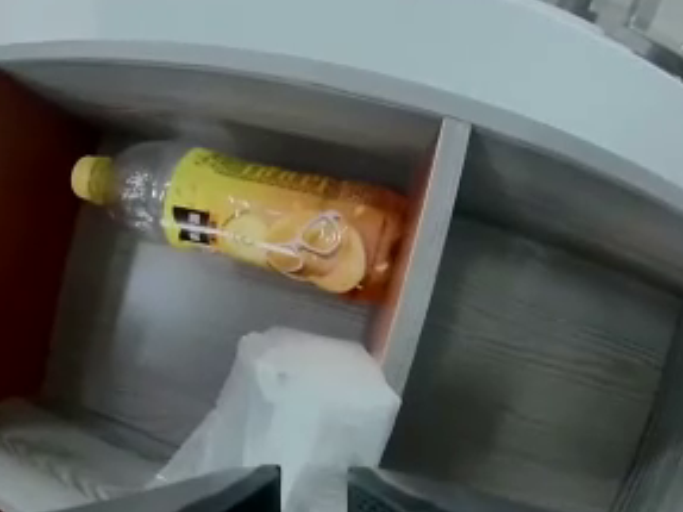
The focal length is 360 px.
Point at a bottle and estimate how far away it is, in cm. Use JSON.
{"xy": [322, 232], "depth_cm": 17.4}
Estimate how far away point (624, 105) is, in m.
0.201
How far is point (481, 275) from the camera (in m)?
0.258
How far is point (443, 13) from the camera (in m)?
0.206
